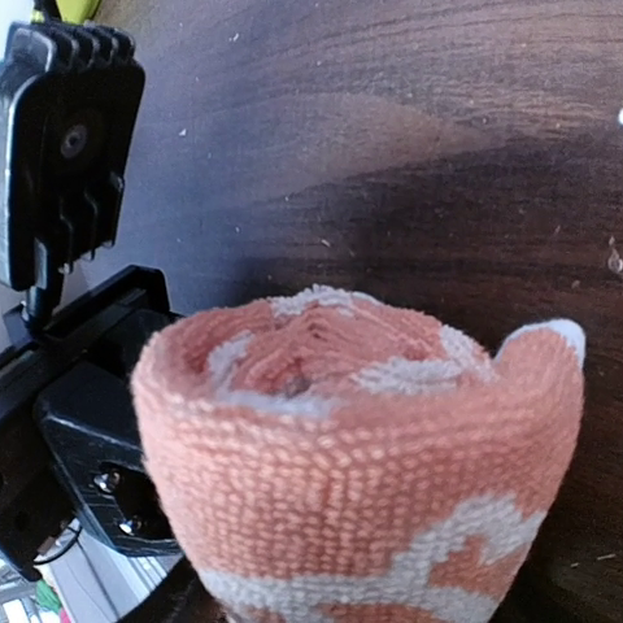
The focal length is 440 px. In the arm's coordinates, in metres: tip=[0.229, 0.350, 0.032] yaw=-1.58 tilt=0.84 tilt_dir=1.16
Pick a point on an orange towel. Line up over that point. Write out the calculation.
Orange towel: pixel (352, 467)
Where the gripper would land: (401, 509)
Gap right in the image ≈ 0.031 m, ignoring height (the point only appears left of the landing spot because of the viewpoint)
Gap up in the image ≈ 0.042 m
Image right, in the arm's axes = (cos(yaw), sin(yaw)) = (cos(-1.58), sin(-1.58)) = (-0.009, -1.000)
Image up, in the arm's axes = (-sin(yaw), cos(yaw)) = (1.000, -0.009)
Move = gap right × image right + gap up × image up = 0.031 × (-0.009, -1.000) + 0.042 × (1.000, -0.009) = (0.042, -0.031) m
Target = tip + move = (0.229, 0.350) + (0.042, -0.031) = (0.271, 0.319) m
Distance to move = √(0.042² + (-0.031)²) = 0.052 m
Lined up to begin with (within 0.02 m)? 0.052 ≥ 0.02, so no
